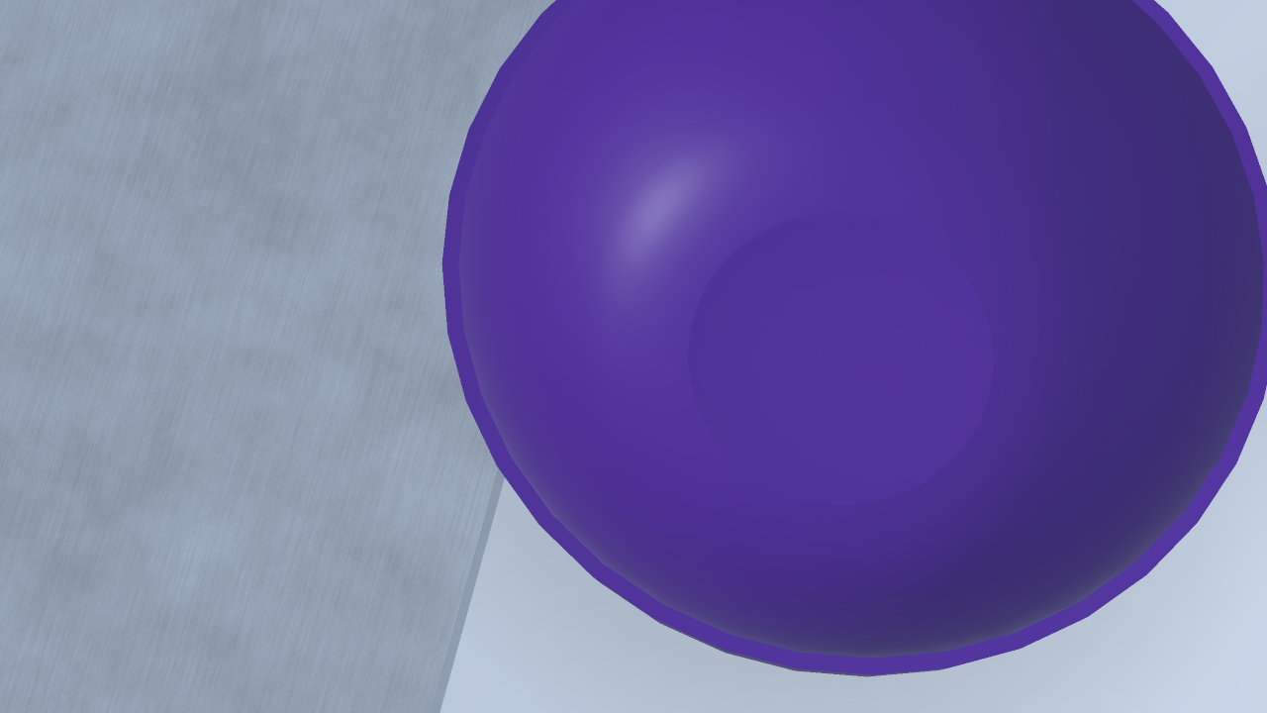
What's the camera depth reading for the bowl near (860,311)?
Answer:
665 millimeters.
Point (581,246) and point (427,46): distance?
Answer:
1001 millimeters.
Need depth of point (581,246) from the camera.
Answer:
653 millimeters.
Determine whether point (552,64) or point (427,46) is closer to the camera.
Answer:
Point (552,64).
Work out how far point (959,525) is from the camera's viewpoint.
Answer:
649 millimeters.
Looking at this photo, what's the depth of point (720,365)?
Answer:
661 millimeters.
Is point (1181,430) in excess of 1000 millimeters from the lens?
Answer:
No.
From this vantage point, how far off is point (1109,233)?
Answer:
653 millimeters.
